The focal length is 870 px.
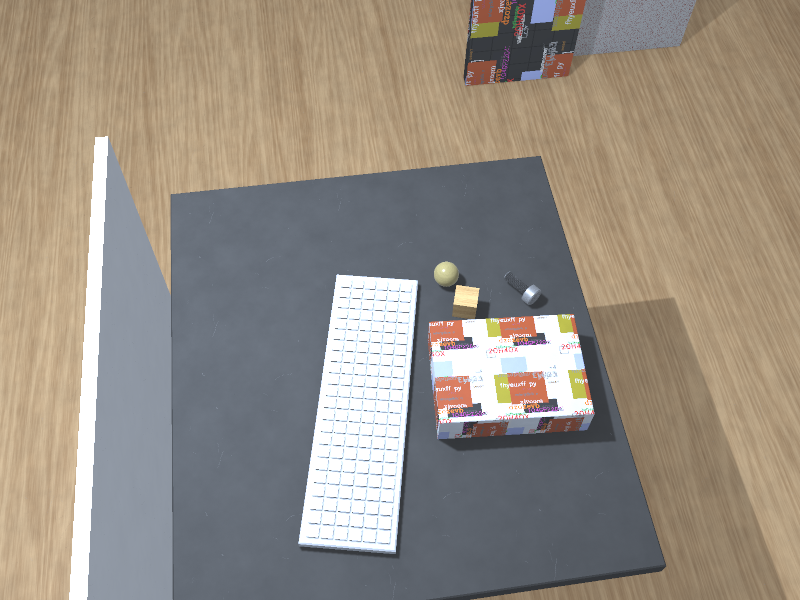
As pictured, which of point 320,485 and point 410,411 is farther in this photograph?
point 410,411

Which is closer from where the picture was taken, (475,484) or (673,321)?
(475,484)

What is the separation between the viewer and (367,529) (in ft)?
3.820

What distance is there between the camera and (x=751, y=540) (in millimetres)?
1868

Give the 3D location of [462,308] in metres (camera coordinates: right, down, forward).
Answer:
(0.096, 0.013, 1.336)

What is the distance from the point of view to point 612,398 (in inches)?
50.70

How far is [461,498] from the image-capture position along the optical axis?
1.203 m

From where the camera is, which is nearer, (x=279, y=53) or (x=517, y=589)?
(x=517, y=589)

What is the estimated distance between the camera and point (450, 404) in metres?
1.217

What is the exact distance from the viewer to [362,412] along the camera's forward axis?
4.120 ft

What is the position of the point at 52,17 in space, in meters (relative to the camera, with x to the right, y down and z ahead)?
(-1.095, -0.890, 2.734)

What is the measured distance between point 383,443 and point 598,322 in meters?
1.073

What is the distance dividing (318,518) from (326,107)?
5.314ft

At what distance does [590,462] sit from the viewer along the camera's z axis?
1.234 m

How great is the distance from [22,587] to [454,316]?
112.7 cm

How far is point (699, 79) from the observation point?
2.618 m

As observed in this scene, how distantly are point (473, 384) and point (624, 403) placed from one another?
91.6 cm
